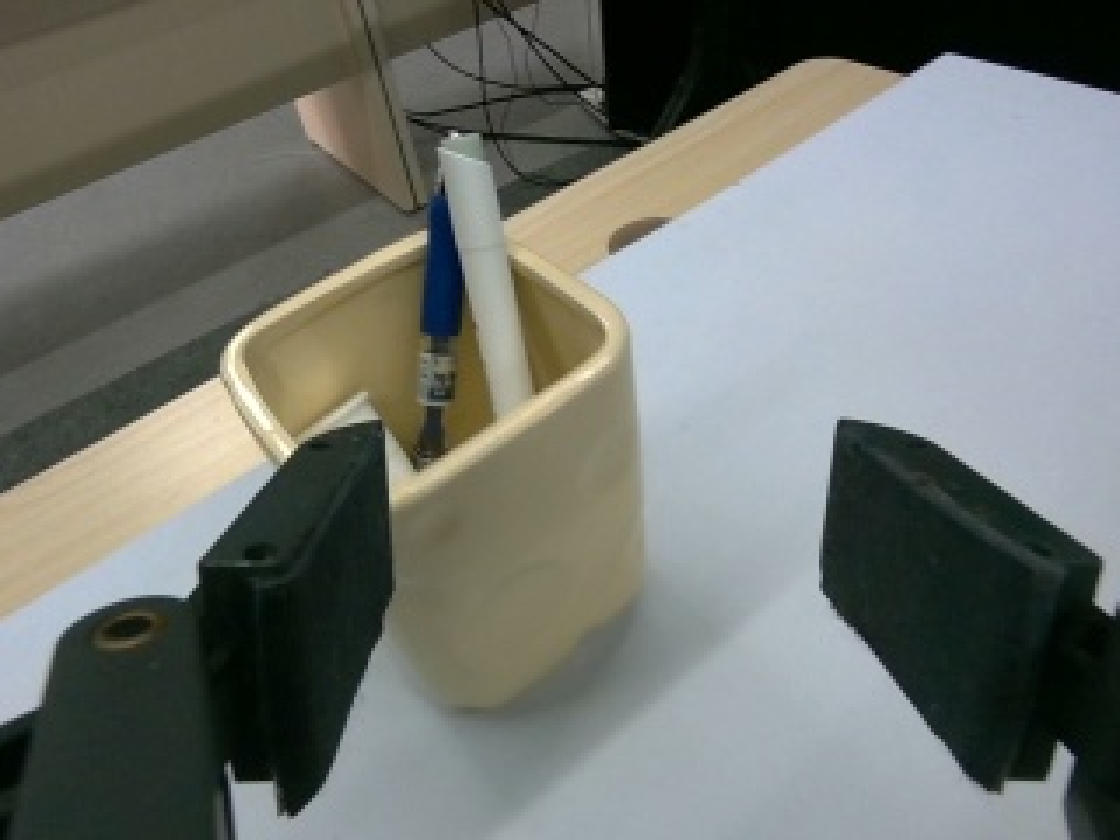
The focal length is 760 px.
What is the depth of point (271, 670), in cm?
6.8
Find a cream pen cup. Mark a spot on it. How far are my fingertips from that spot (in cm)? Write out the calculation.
Where the fingertips would meet: pixel (610, 470), depth ≈ 11.4 cm
Cream pen cup: pixel (505, 509), depth ≈ 17.2 cm
Forward = object depth - fingertip depth = 17.2 - 11.4 = 5.8 cm
Right of the fingertips ≈ -1.9 cm
Down from the fingertips ≈ 1.3 cm
Distance = √(forward² + right² + down²) = √(5.8² + (-1.9)² + 1.3²) = 6.2 cm
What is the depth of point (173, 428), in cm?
38.1
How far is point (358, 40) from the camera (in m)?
1.51
